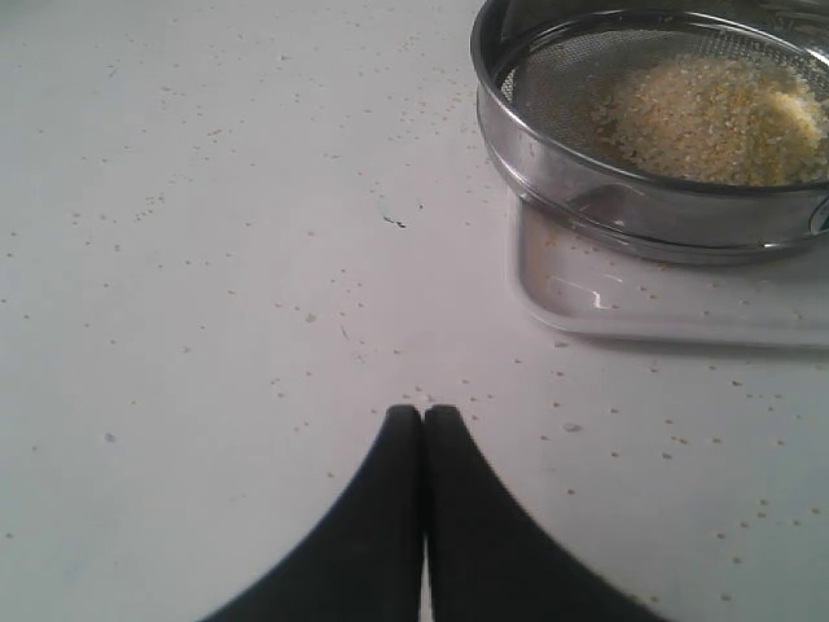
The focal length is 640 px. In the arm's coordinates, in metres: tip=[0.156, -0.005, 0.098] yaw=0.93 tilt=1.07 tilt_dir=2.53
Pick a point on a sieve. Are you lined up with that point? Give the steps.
Sieve: at (548, 57)
Spot straight below the gripper: (434, 612)
Offset right in the picture ≈ 0.073 m
Offset up in the picture ≈ 0.288 m
Picture right, in the arm's axes = (cos(yaw), sin(yaw)) = (cos(0.93), sin(0.93)) = (0.598, 0.802)
Picture up, in the arm's axes = (-sin(yaw), cos(yaw)) = (-0.802, 0.598)
Move = offset right × picture right + offset up × picture up = 0.073 × (0.598, 0.802) + 0.288 × (-0.802, 0.598) = (-0.187, 0.231) m
Goal = tip + move = (0.156, -0.005) + (-0.187, 0.231) = (-0.031, 0.226) m
Distance to move = √((-0.187)² + 0.231²) = 0.297 m
Lined up (within 0.02 m)? 0.297 ≥ 0.02, so no
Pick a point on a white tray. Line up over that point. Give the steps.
White tray: at (583, 288)
Spot straight below the gripper: (434, 612)
Offset right in the picture ≈ 0.069 m
Offset up in the picture ≈ 0.128 m
Picture right, in the arm's axes = (cos(yaw), sin(yaw)) = (cos(0.93), sin(0.93)) = (0.598, 0.802)
Picture up, in the arm's axes = (-sin(yaw), cos(yaw)) = (-0.802, 0.598)
Move = offset right × picture right + offset up × picture up = 0.069 × (0.598, 0.802) + 0.128 × (-0.802, 0.598) = (-0.061, 0.132) m
Goal = tip + move = (0.156, -0.005) + (-0.061, 0.132) = (0.095, 0.127) m
Distance to move = √((-0.061)² + 0.132²) = 0.145 m
Already lined up (within 0.02 m)? 0.145 ≥ 0.02, so no
